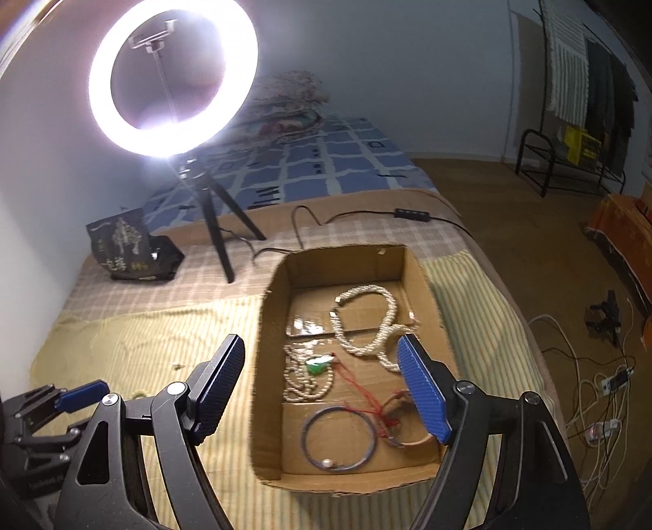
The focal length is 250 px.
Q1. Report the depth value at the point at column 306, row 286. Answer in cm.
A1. 34.4 cm

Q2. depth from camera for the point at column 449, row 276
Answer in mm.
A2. 327 mm

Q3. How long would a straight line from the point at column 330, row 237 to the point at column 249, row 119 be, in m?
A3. 0.812 m

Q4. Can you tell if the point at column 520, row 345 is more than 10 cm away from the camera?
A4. Yep

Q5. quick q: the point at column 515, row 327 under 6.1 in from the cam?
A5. Nope

